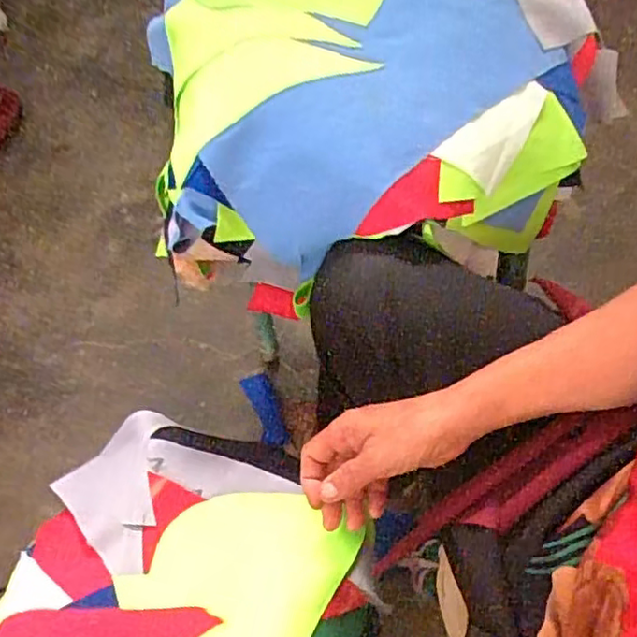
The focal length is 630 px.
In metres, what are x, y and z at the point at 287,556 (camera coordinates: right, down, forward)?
(-0.028, 0.213, 0.552)

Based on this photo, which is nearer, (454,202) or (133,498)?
(454,202)

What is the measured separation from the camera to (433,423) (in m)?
0.419

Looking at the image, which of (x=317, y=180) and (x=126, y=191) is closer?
(x=317, y=180)

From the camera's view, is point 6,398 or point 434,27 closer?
point 434,27

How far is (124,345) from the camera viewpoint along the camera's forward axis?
3.510 feet

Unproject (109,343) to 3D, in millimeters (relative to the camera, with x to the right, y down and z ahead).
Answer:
(-329, 47, 1077)

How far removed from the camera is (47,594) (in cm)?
56.2

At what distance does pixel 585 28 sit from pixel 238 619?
63.2 cm

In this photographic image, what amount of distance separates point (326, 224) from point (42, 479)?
682 millimetres

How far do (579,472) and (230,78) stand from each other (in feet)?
1.397

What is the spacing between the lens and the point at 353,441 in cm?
45.4

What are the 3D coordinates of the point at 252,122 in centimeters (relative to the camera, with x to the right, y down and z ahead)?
(-4.7, -14.5, 52.0)

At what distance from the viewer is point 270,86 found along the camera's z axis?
1.913 ft

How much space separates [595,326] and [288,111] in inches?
11.05

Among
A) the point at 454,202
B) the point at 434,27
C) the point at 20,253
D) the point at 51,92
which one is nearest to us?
the point at 454,202

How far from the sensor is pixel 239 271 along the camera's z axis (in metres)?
0.608

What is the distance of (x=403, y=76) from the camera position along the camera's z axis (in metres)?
0.548

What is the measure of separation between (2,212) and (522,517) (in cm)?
112.0

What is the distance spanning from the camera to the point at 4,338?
1.113 m

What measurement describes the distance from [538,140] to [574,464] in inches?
11.00

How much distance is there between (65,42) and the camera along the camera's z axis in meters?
1.574

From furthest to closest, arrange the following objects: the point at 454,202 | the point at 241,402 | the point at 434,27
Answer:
the point at 241,402 → the point at 434,27 → the point at 454,202
